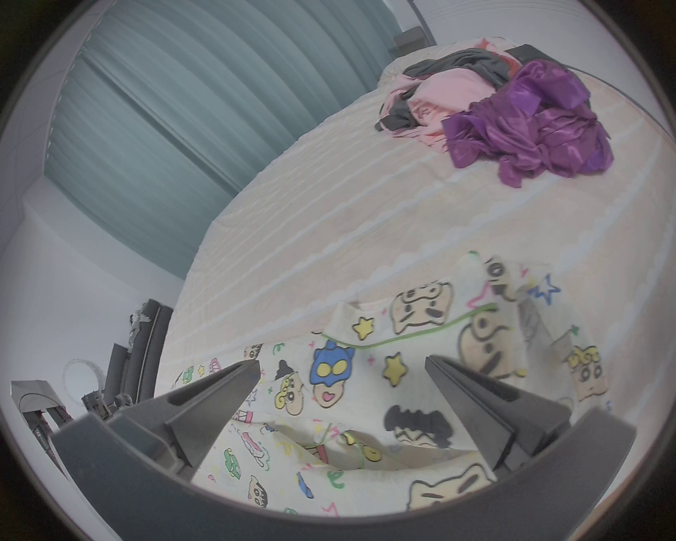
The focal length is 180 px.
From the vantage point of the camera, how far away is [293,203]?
41.4 cm

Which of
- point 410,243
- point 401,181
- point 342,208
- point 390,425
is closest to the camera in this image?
point 390,425

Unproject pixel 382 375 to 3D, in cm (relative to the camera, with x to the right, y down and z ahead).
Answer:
(3.2, 7.4, 11.7)

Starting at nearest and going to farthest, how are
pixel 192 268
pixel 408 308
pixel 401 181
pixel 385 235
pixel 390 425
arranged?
pixel 390 425, pixel 408 308, pixel 385 235, pixel 401 181, pixel 192 268

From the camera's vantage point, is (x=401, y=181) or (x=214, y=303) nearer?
(x=401, y=181)

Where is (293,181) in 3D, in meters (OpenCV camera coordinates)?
(-0.134, -0.272, 0.512)

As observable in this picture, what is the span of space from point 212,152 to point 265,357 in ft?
5.134

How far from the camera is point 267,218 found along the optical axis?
47.1cm

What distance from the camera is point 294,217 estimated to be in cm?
37.4

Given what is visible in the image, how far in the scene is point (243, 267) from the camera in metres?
0.405

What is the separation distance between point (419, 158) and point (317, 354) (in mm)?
307

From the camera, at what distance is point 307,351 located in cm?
17.4

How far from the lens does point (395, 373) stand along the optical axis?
0.113 m

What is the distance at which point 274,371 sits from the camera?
191mm

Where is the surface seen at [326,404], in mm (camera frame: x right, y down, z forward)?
(-9, 108, 127)

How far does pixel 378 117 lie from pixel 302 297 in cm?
55.0

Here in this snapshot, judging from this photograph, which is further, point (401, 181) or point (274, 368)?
point (401, 181)

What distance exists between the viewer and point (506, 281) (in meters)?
0.093

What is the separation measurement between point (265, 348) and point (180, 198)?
1790mm

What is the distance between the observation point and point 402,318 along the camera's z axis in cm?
12.9

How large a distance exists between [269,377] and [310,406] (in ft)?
0.279

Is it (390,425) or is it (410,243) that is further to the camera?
(410,243)

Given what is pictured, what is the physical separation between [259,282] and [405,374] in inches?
11.50
